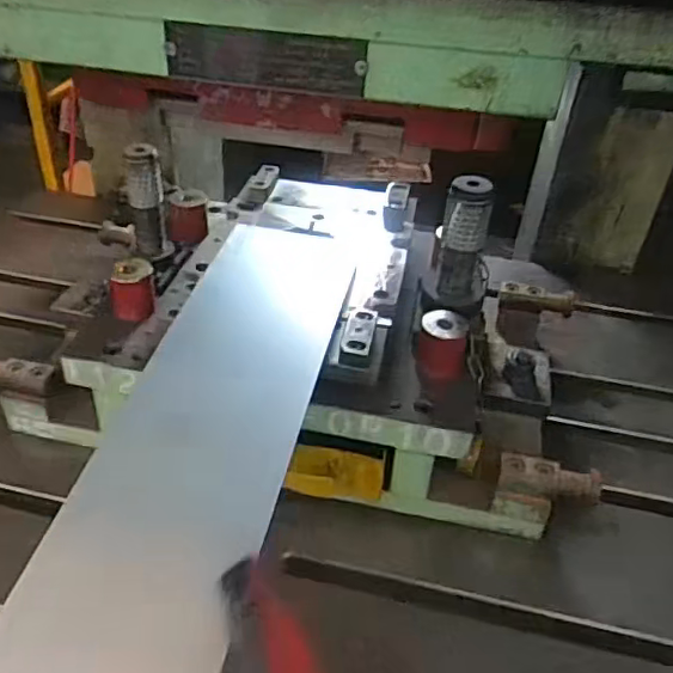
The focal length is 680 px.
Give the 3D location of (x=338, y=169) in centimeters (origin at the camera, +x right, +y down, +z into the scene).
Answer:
(0.7, -52.1, 211.3)

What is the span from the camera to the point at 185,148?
1.26m

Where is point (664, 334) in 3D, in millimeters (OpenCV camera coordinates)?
(496, -4, 1055)

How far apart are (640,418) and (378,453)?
513 mm

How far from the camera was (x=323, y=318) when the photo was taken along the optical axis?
707mm

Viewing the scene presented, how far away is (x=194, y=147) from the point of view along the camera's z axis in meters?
1.27

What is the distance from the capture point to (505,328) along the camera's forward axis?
102.6cm

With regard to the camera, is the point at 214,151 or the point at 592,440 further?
the point at 214,151

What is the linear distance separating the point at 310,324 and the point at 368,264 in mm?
148

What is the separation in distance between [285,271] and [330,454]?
0.21 metres

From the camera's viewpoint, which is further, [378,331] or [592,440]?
[592,440]

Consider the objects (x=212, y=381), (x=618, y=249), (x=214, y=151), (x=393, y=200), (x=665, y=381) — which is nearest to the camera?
(x=212, y=381)

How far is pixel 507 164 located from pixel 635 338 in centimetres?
53.8

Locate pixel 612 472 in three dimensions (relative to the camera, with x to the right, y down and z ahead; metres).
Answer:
(0.421, 0.208, 1.063)

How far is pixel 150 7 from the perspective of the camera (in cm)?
47.7

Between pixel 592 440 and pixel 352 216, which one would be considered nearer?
pixel 352 216

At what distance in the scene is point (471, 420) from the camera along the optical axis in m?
0.76

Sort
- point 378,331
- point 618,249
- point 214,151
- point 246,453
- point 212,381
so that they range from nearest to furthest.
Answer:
point 246,453 → point 212,381 → point 378,331 → point 618,249 → point 214,151

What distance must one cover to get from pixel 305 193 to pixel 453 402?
1.260 feet

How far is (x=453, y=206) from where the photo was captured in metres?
0.73

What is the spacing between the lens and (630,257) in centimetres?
124.3

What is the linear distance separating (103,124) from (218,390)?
0.81 metres

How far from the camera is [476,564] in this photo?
0.78 metres
